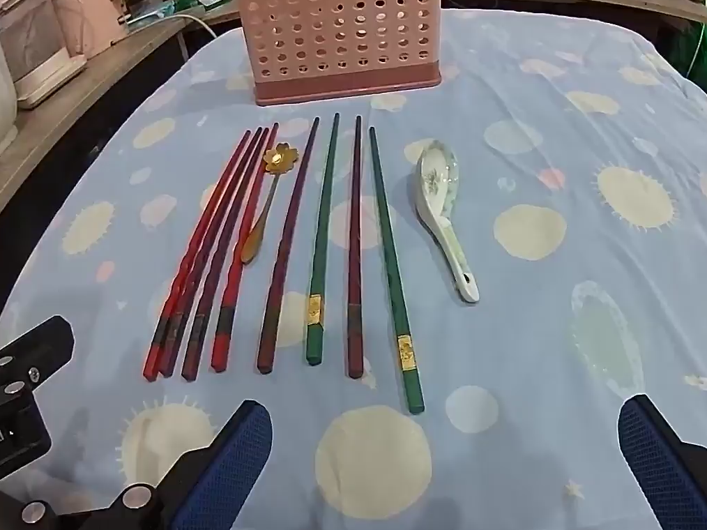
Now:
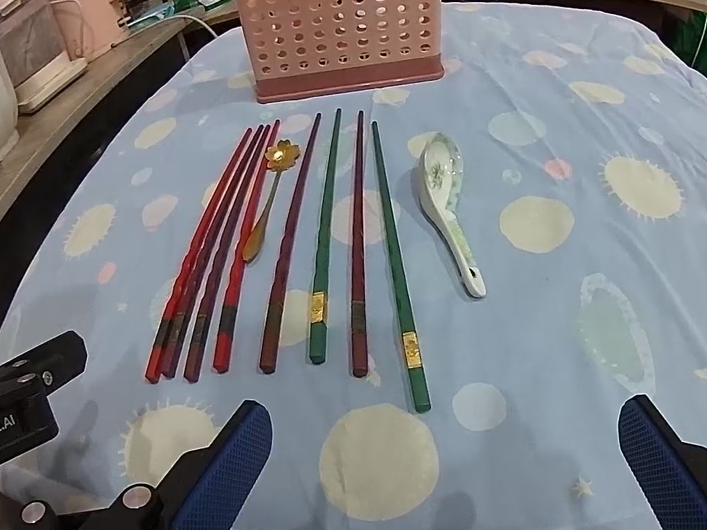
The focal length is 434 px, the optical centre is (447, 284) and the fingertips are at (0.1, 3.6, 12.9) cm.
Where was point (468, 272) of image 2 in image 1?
[462, 278]
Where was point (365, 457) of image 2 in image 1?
[361, 457]
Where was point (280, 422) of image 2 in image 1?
[279, 422]
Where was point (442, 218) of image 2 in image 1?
[437, 224]
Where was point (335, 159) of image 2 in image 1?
[332, 163]
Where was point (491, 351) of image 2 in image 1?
[485, 355]
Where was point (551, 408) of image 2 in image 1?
[542, 412]
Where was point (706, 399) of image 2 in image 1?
[695, 405]
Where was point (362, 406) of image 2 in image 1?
[357, 407]
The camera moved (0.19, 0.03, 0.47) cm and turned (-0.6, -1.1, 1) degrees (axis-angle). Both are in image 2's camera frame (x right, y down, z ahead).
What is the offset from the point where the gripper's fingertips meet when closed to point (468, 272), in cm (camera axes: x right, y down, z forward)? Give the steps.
In image 1: (462, 278)
Lens distortion: small
Corrected for the turn = (462, 278) rotated by (0.6, 1.1, -1) degrees = (470, 273)
Shift in x = 470 - 468 = 2 px, too small to triangulate
Estimated depth ≈ 23.2 cm
Right of the camera = (x - centre x) * depth / focal length = (468 - 447) * 23.2 / 434 = 1.1 cm
Down from the camera = (y - centre y) * depth / focal length = (272 - 284) * 23.2 / 434 = -0.6 cm
From the fingertips = (right, down, depth) - fingertips = (1.1, -0.6, 23.2) - (0.1, 3.6, 12.9) = (1.0, -4.2, 10.3) cm
Is that point where the fingertips would close? no
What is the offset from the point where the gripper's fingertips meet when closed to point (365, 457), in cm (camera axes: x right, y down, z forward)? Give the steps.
In image 1: (361, 457)
Lens distortion: small
Corrected for the turn = (361, 457) rotated by (0.6, 1.1, -1) degrees = (373, 453)
Shift in x = 373 - 365 = 8 px, too small to triangulate
Estimated depth ≈ 17.5 cm
Right of the camera ≈ -3.5 cm
Down from the camera ≈ 7.5 cm
From the fingertips = (right, down, depth) - fingertips = (-3.5, 7.5, 17.5) - (0.1, 3.6, 12.9) = (-3.6, 3.9, 4.6) cm
Is that point where the fingertips would close? no
